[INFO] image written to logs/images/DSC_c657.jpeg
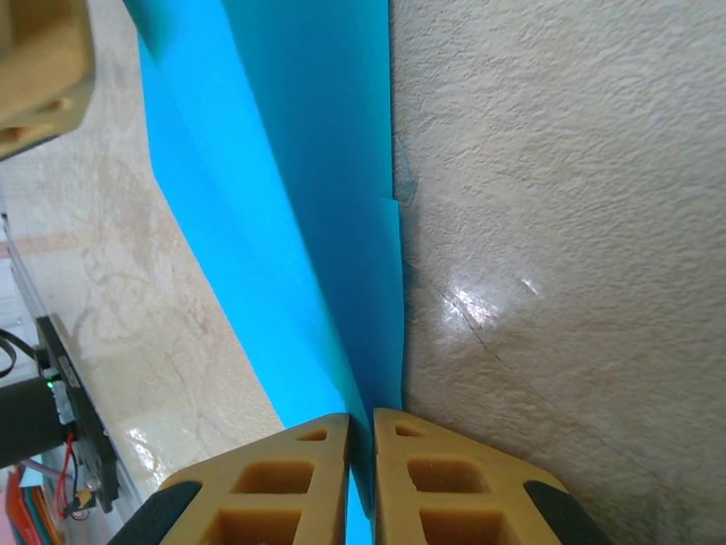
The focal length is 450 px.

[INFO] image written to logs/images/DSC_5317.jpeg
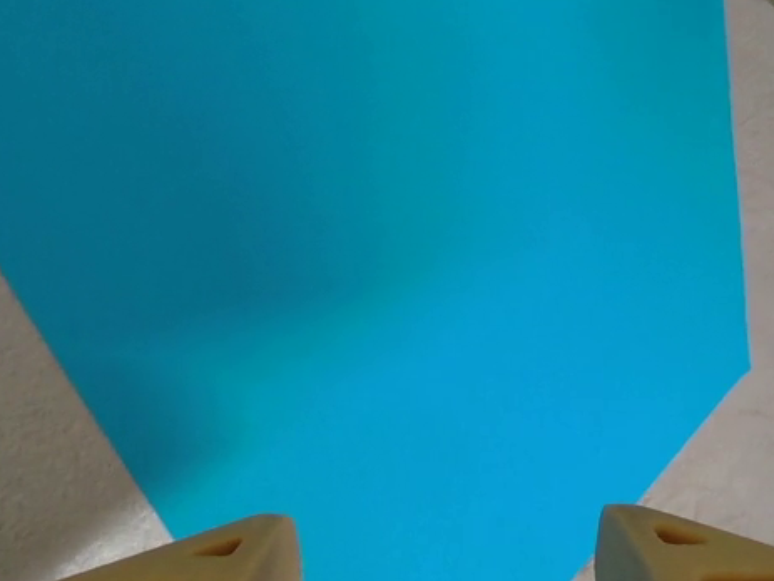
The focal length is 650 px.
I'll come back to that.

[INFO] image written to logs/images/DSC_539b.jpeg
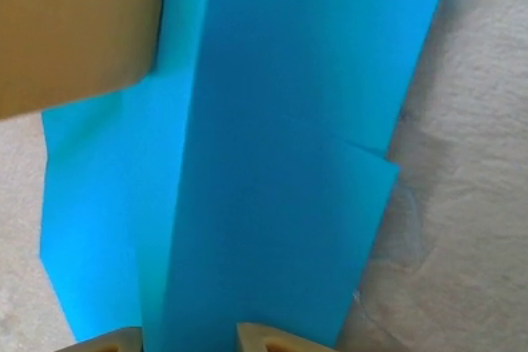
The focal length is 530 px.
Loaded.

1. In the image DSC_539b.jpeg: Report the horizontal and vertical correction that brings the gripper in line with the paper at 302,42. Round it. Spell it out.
right: two centimetres; up: five centimetres
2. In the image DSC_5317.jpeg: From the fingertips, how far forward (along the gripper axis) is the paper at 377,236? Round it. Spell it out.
five centimetres
